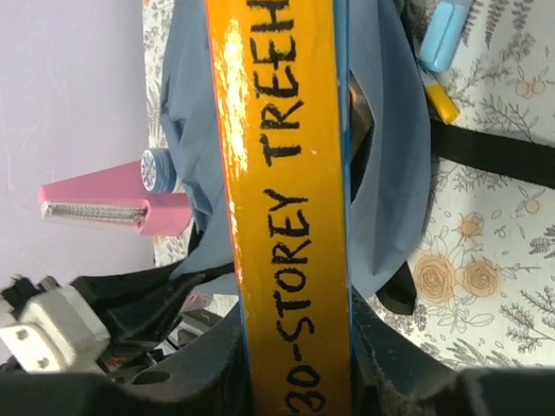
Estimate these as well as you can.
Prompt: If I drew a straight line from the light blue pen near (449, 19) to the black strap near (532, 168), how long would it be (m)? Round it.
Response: About 0.12 m, straight-line.

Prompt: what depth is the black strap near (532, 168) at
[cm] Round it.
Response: Around 29 cm.

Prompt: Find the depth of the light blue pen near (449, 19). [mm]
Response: The camera is 316 mm from the light blue pen near (449, 19).

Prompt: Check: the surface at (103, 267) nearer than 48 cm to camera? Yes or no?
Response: no

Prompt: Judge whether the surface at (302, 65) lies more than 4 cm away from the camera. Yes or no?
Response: yes

